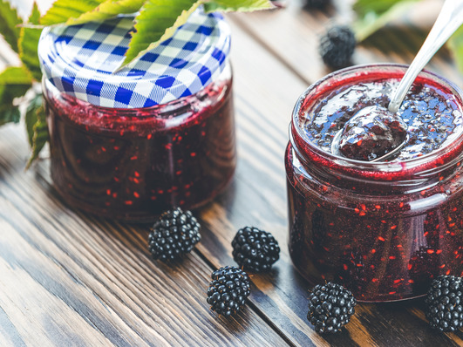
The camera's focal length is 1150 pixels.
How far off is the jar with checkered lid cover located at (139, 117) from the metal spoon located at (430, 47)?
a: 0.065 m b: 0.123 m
b

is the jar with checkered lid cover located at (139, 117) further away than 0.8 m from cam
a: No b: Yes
a

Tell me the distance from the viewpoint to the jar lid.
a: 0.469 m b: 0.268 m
a

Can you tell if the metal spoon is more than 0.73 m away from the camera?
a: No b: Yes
a

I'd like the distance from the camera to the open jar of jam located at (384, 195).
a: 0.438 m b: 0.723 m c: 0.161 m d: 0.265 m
a

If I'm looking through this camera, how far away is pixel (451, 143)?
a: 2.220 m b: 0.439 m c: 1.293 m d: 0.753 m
b

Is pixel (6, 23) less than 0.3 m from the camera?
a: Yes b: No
b

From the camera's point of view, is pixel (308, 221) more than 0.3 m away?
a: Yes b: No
a

